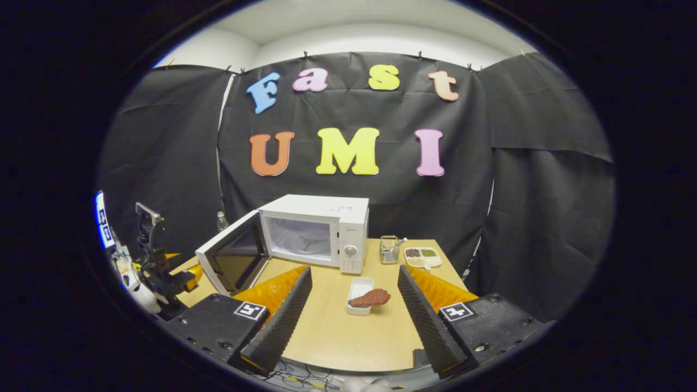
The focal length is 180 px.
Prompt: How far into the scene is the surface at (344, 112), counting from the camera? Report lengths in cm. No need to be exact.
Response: The camera is separated from the surface at (344, 112) by 91 centimeters.

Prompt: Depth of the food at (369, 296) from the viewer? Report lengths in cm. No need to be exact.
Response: The distance from the camera to the food at (369, 296) is 41 centimeters.

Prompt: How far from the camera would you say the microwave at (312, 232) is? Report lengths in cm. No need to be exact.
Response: The estimated depth of the microwave at (312, 232) from the camera is 88 centimeters.

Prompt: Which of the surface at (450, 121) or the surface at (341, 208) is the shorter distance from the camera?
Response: Between the surface at (450, 121) and the surface at (341, 208), the one more in the foreground is the surface at (341, 208).

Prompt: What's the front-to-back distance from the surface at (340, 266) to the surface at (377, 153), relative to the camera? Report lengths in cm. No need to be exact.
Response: The additional distance from the camera to the surface at (377, 153), beyond the surface at (340, 266), is 35 centimeters.

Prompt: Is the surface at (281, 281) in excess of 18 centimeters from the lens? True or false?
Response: false

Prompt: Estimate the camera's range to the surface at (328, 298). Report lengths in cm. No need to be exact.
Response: The distance from the camera to the surface at (328, 298) is 47 centimeters.

